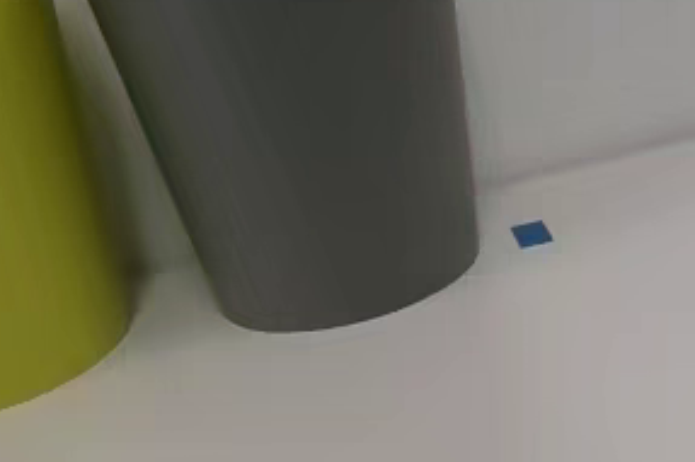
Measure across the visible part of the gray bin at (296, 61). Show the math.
Physical size ≈ 16.5 cm
Opposite edges: (149, 132), (457, 45)
Size in pixels = √((457 − 149)² + (132 − 45)²) = 320 px
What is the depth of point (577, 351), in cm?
40.8
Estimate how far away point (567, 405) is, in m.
0.371
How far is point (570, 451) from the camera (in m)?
0.343
